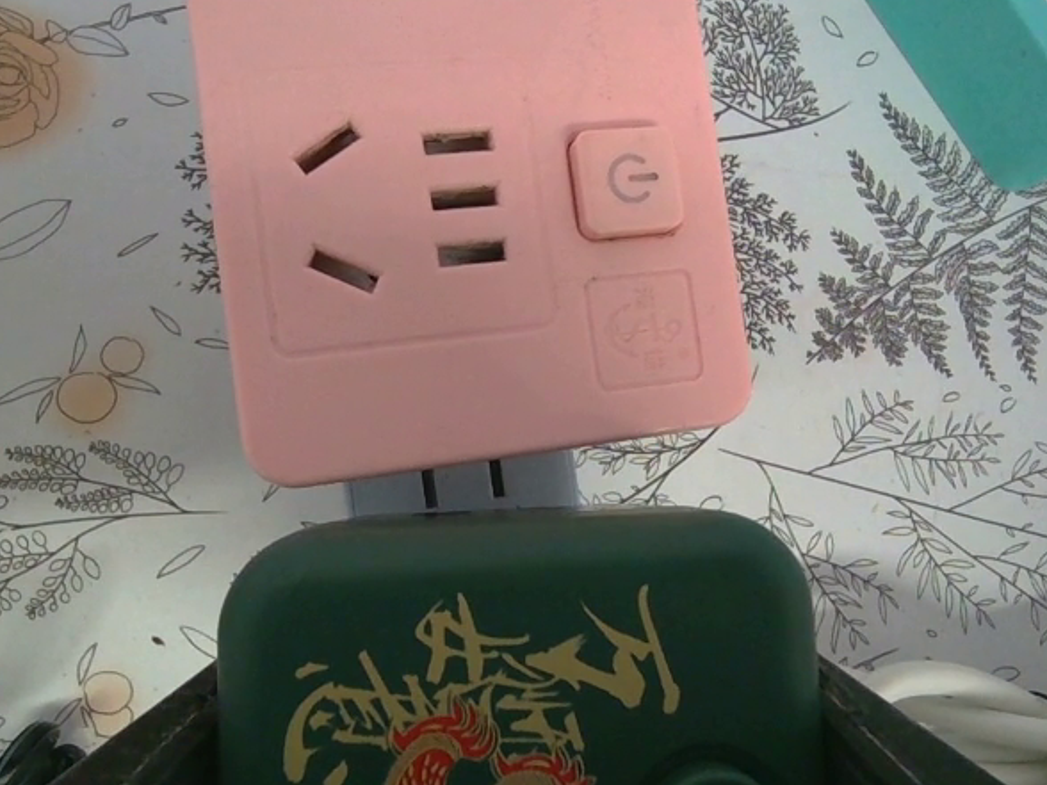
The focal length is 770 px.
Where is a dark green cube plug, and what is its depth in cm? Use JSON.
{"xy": [517, 702], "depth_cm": 6.8}
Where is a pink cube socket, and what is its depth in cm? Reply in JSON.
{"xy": [460, 221], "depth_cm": 8.6}
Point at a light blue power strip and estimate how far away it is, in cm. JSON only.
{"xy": [460, 492], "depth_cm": 10.0}
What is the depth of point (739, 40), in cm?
18.8
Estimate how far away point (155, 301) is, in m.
0.161
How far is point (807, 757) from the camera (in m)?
0.072
